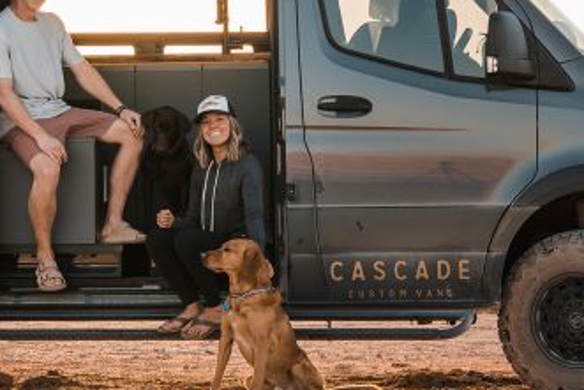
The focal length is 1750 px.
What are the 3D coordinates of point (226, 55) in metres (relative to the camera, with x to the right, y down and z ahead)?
(-0.39, -0.83, 10.38)

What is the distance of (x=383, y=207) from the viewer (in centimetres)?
873

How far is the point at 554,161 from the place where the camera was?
874cm

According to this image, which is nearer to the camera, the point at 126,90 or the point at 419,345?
the point at 126,90

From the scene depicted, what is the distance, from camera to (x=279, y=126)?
8.72 meters

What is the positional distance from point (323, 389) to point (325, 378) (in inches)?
75.4

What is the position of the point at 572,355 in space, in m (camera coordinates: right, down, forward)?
(1.39, 0.80, 8.88)

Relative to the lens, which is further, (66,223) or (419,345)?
(419,345)

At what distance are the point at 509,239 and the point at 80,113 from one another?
7.81 feet

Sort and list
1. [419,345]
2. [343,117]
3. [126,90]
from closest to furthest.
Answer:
[343,117] → [126,90] → [419,345]

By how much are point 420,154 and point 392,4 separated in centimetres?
79

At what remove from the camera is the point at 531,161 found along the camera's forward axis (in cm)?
875

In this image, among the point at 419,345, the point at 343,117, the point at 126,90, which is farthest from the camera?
the point at 419,345

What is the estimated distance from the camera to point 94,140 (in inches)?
368

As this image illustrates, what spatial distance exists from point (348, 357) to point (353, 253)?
147 inches

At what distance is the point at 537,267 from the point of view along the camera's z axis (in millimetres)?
8812

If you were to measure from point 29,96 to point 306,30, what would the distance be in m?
1.55

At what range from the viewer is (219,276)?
8924 mm

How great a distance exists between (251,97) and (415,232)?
73.8 inches

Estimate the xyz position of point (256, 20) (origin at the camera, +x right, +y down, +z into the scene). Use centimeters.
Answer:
(-22, -108, 1080)

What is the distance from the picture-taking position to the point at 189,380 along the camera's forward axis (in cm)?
1022

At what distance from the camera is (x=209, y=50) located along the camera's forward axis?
1085 cm

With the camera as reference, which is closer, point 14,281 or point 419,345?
point 14,281
